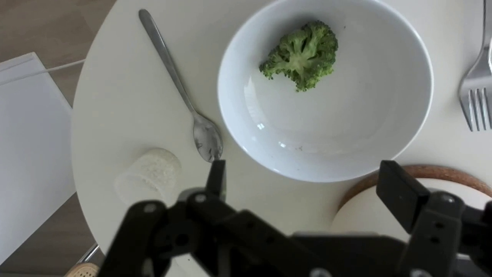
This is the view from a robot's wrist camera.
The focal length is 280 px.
sensor-to-white bowl distance: 288 mm
the broccoli_width: 54 mm
estimated depth of the broccoli: 247 mm
